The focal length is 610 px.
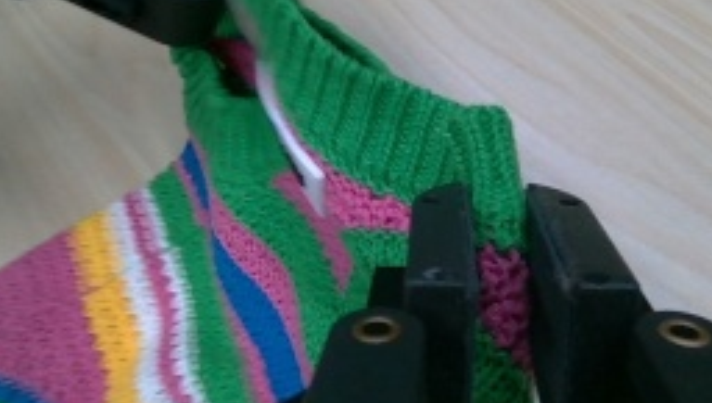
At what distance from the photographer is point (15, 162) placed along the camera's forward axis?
26.4 centimetres

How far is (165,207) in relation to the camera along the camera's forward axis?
226 mm

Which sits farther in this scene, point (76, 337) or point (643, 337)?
point (76, 337)

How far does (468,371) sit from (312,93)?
7.8 cm

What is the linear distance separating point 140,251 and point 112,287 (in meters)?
0.015

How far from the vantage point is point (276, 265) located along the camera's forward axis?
18.6 centimetres

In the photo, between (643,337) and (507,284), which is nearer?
(643,337)

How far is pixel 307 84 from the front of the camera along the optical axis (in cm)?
13.4

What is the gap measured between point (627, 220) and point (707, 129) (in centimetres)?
4.9

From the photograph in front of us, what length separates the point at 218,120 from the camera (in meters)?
0.195

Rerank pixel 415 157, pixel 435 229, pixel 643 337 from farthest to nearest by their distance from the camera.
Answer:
pixel 415 157 → pixel 435 229 → pixel 643 337

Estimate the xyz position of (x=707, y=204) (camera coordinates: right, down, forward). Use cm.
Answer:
(12.0, 0.1, 19.3)

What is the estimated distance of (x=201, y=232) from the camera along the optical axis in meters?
0.217

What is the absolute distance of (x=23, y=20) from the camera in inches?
11.94

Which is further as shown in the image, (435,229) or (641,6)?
(641,6)

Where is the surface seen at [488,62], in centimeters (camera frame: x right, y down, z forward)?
(5.4, -5.6, 23.8)

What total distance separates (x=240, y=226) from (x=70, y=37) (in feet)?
0.518

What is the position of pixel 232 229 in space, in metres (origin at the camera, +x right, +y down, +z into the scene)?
(-0.039, 0.009, 0.200)

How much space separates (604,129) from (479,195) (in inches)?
5.14

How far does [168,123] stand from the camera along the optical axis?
0.842 ft

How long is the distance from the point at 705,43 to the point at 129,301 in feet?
0.762

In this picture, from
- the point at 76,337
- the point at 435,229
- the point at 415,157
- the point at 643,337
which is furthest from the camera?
the point at 76,337

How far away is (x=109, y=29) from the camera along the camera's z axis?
0.949 ft
